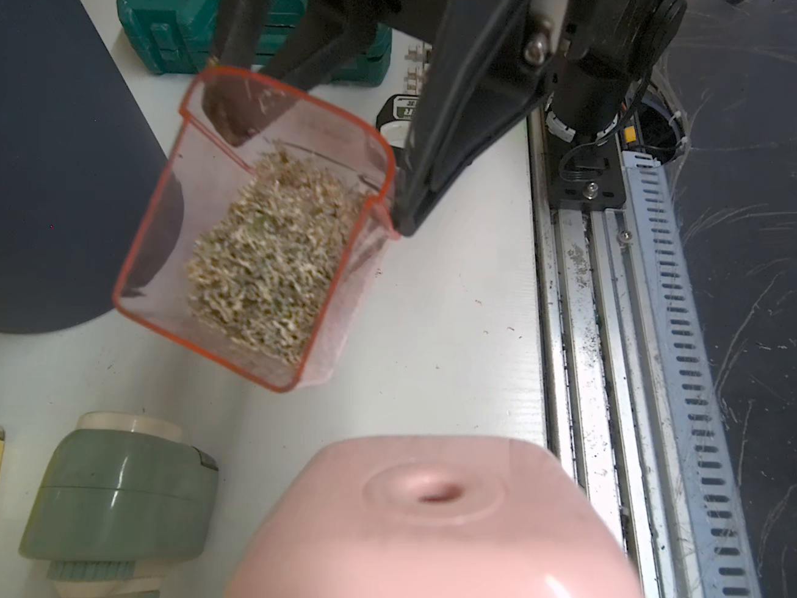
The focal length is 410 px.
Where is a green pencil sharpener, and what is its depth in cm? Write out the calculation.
Location: (121, 509)
Edge pixels: (45, 473), (200, 553)
Apparent size = √((200 − 45)² + (553 − 473)²) = 174 px
Real size ≈ 8.8 cm
Distance from the camera = focal length × real size ÷ apparent size = 410 × 8.8 ÷ 174 = 20.7 cm
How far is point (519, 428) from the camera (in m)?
0.302
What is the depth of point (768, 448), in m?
0.303
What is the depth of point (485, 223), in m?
0.369
